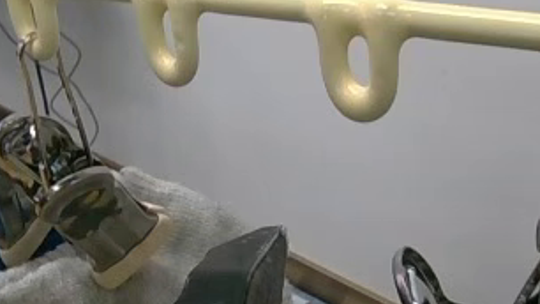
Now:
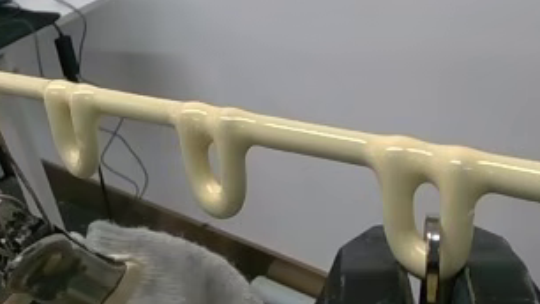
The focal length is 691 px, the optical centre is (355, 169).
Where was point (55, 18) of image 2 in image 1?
out of view
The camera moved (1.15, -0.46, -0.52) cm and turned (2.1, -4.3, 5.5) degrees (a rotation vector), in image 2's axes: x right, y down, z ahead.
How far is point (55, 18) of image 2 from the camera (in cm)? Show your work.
Same point in image 1: out of view, so can't triangulate
Depth by eye ≈ 96.1 cm
